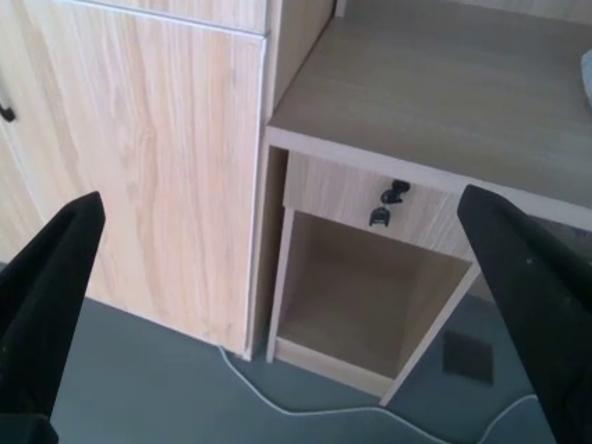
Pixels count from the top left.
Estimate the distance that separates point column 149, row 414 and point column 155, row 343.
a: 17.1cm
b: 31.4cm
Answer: a
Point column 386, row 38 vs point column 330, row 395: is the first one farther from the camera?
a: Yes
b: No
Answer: b
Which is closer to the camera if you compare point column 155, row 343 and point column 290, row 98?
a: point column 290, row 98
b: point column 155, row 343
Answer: a
